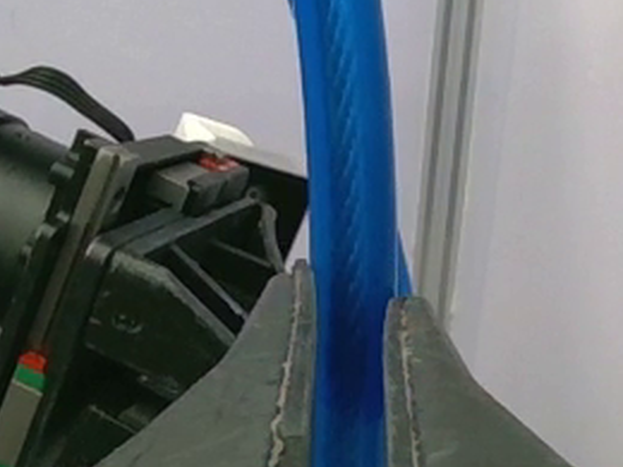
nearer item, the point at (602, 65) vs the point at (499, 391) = the point at (602, 65)
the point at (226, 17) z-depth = 79 cm
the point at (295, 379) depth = 11 cm
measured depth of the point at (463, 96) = 92 cm
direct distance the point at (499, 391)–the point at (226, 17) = 42 cm
